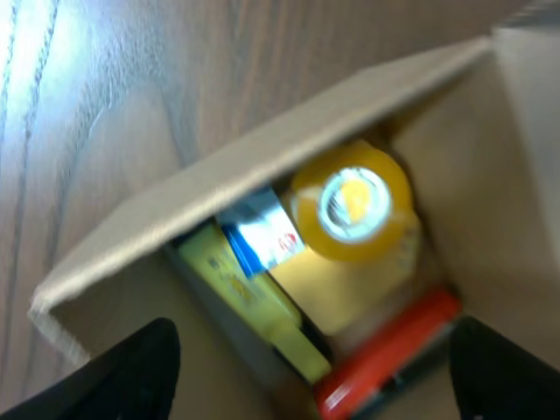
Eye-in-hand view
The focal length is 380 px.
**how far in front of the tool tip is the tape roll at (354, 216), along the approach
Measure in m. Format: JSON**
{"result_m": 0.092}

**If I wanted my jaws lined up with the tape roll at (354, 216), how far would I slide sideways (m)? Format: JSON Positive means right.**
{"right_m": 0.020}

